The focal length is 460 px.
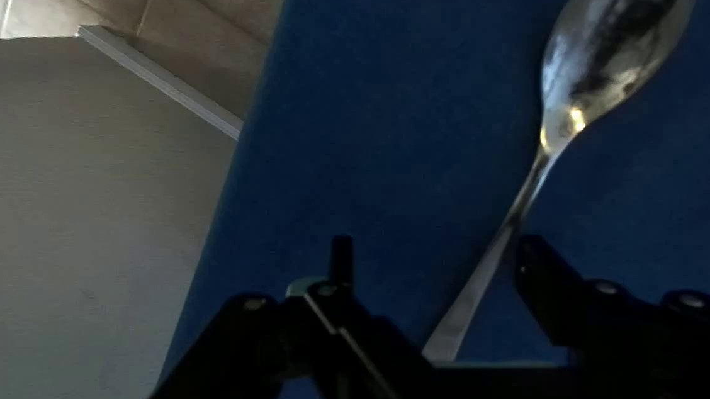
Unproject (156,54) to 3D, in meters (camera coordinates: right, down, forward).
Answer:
(-0.481, -0.352, 1.120)

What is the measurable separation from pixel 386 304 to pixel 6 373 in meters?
0.409

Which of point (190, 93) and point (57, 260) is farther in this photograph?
point (190, 93)

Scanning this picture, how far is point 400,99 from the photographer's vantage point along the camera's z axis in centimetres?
16.3

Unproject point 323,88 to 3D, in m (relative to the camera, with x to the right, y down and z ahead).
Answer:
(-0.011, -0.040, 0.167)

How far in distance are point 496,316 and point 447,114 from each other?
0.276 feet

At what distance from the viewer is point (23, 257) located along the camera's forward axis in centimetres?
51.6

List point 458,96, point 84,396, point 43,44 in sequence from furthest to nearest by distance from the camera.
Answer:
1. point 43,44
2. point 84,396
3. point 458,96

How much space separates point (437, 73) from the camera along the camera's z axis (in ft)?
0.518

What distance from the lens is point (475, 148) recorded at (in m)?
0.164

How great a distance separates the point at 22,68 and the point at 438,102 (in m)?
0.936

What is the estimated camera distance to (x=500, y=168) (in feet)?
0.543

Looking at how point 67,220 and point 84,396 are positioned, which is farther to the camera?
point 67,220

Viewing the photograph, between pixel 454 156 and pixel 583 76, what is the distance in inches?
1.87

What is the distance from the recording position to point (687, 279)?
16.8 cm

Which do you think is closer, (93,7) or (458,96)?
(458,96)

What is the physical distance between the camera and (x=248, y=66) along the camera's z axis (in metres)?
1.086

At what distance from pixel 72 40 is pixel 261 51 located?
1.352ft

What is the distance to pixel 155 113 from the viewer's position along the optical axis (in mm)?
952

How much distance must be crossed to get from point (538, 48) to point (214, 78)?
1069mm

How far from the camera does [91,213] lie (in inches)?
24.60

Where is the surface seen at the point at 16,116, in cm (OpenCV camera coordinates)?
(-51.9, -12.8, 70.8)

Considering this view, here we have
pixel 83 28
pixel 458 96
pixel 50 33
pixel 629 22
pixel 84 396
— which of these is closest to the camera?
pixel 629 22
